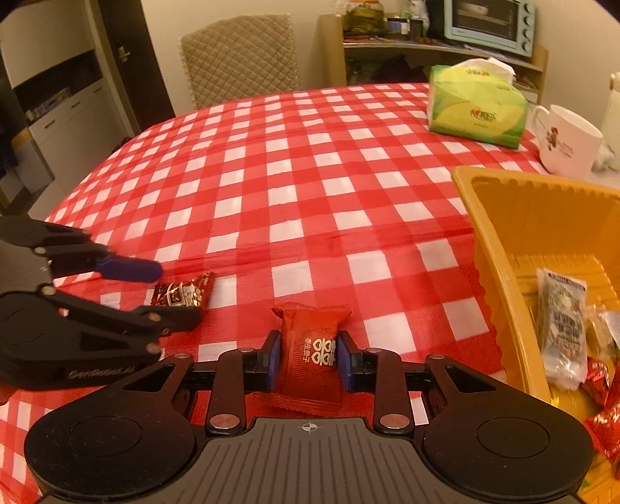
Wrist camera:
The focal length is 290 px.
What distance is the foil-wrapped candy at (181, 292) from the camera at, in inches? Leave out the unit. 7.6
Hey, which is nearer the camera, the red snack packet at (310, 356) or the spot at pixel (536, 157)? red snack packet at (310, 356)
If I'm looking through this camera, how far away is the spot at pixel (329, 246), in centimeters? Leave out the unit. 22.1
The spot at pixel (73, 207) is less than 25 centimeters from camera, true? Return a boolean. False
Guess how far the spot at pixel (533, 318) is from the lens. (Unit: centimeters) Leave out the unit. 15.8
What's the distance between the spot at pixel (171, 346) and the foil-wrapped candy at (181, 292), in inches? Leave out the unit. 1.6
